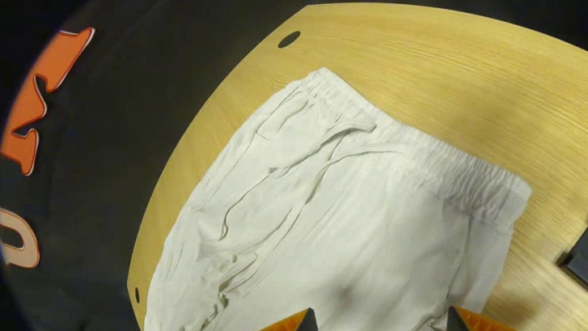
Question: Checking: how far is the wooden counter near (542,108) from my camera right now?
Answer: 14.0 cm

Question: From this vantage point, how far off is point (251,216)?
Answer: 28.7 cm

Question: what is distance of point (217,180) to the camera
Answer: 37.6 cm

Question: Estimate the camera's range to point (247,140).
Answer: 35.8 cm

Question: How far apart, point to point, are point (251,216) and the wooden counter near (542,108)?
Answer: 31.7 cm

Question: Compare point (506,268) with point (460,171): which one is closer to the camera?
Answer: Point (506,268)

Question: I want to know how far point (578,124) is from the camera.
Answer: 11.2 cm

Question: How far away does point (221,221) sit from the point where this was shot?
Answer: 31.9 cm

